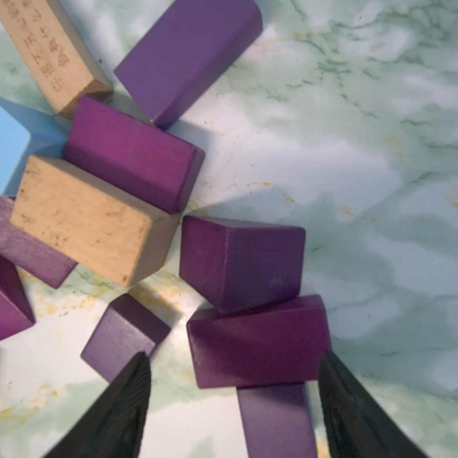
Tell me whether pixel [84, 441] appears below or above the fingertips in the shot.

In the shot, pixel [84, 441] is below the fingertips.

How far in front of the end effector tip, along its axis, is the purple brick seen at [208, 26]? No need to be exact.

For the fingertips to be even with the purple brick seen at [208, 26], the arm must advance 7cm.

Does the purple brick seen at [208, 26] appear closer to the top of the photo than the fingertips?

Yes.

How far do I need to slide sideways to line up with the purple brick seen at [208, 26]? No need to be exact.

To be in line with the purple brick seen at [208, 26], the fingertips should slide 1cm to the left.

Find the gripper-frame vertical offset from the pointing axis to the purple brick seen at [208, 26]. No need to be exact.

The TCP, moving up or down in the gripper's frame to center on the purple brick seen at [208, 26], needs to go 10cm up.

